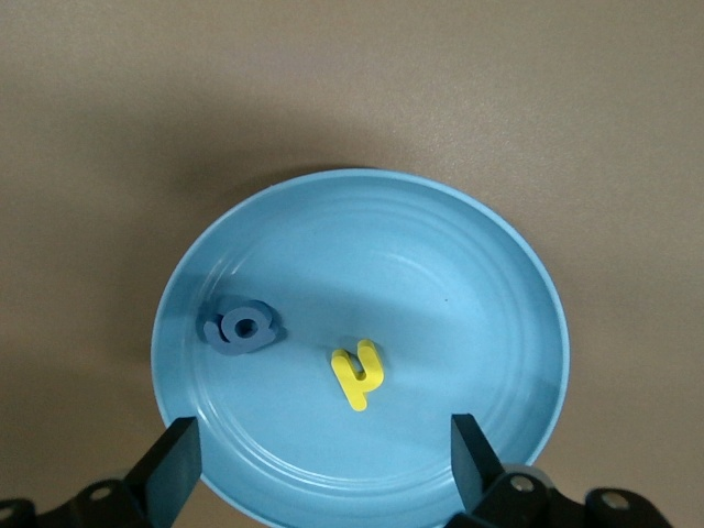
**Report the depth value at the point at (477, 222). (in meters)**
~0.188 meters

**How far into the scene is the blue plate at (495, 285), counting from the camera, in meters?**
~0.208 meters

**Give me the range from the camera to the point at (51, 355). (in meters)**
~0.225 meters

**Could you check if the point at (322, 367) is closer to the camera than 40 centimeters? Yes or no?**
yes

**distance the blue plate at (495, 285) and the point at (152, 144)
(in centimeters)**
~17.6 centimeters

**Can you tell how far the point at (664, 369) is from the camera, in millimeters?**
~226 millimeters

